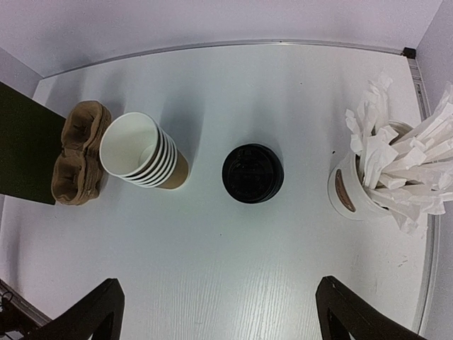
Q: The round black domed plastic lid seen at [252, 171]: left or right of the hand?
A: right
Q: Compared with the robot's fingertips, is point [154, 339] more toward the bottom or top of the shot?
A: bottom
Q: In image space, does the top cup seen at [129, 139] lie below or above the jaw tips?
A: above
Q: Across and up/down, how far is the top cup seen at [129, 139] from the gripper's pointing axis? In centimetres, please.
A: left: 13.3, then down: 2.4
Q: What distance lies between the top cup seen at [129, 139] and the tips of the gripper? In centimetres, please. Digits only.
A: 30.1
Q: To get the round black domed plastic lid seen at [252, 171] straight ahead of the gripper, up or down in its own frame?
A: down
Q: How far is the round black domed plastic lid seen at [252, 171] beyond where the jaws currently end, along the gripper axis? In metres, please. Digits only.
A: 0.257
